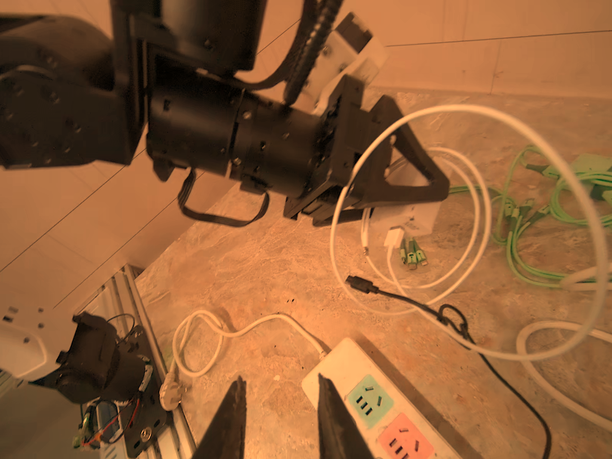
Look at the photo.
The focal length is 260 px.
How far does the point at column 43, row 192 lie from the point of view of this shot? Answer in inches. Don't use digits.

eighteen inches

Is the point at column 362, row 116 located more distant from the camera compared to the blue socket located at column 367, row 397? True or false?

false

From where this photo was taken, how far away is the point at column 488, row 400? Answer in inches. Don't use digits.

ten inches

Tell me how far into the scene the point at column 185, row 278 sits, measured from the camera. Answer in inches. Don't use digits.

twenty inches

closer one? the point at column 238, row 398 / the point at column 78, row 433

the point at column 238, row 398

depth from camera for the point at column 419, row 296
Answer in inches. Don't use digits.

thirteen inches

